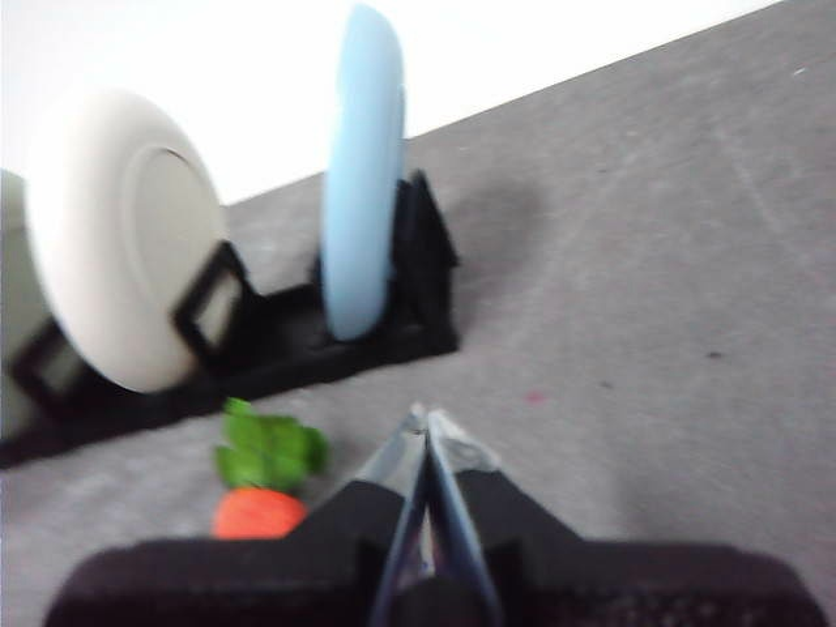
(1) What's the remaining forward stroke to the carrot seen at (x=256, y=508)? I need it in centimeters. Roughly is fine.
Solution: About 10 cm, forward only.
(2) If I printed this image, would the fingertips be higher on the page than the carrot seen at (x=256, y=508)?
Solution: Yes.
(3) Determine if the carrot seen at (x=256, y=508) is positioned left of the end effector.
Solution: Yes
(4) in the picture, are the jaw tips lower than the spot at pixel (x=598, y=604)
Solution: No.
